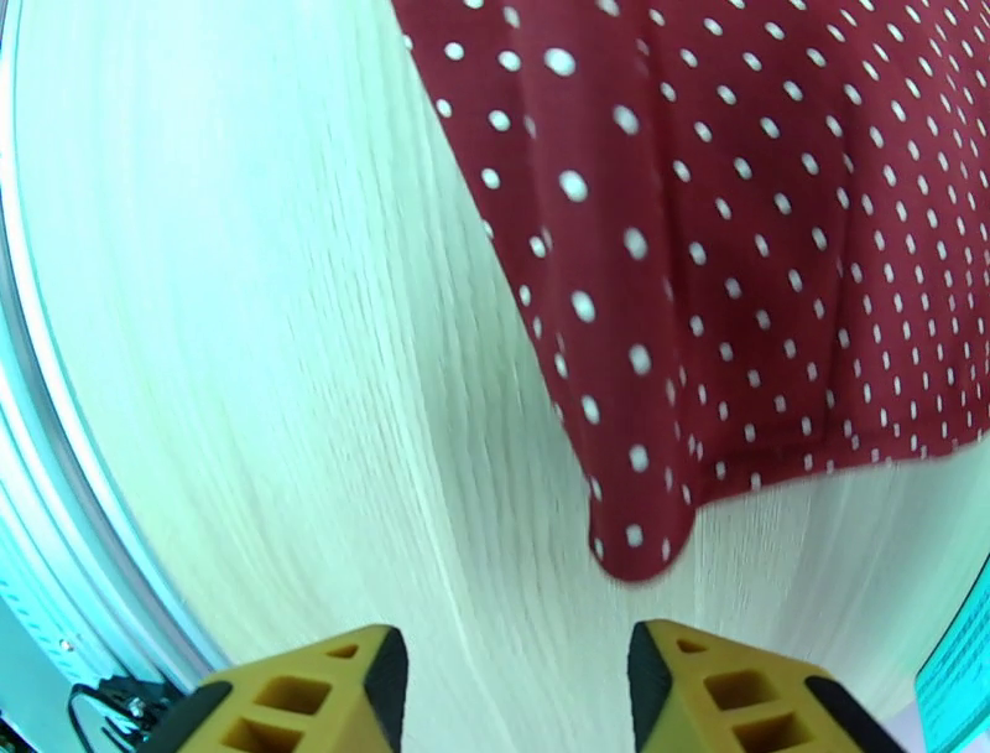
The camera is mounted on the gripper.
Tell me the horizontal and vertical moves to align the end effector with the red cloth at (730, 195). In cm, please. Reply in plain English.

5.0 cm right and 7.6 cm up in the gripper's own frame.

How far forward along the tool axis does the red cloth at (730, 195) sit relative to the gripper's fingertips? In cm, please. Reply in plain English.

5.9 cm or so.

